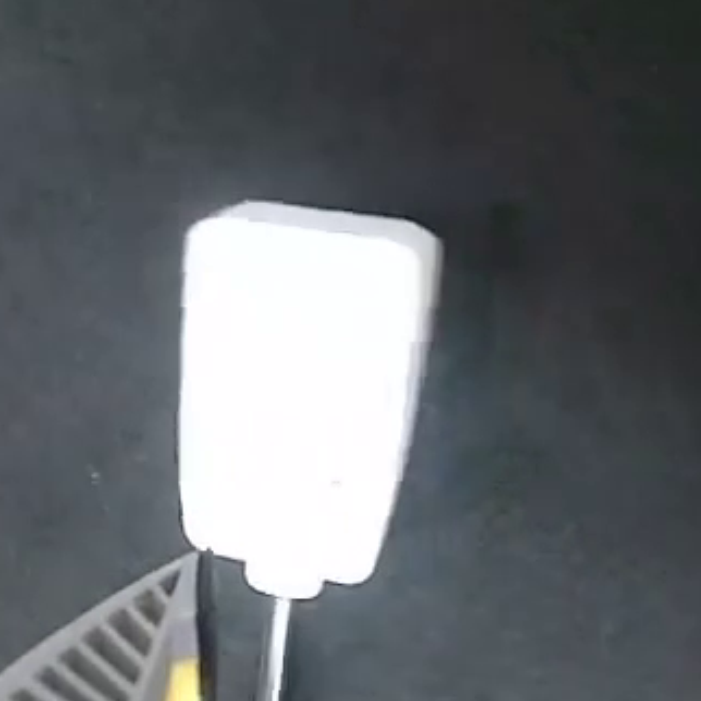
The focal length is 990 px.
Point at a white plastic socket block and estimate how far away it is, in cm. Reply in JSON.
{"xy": [310, 303], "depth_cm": 12.7}
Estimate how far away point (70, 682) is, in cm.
10.2
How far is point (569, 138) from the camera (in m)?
0.136
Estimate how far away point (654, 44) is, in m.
0.130
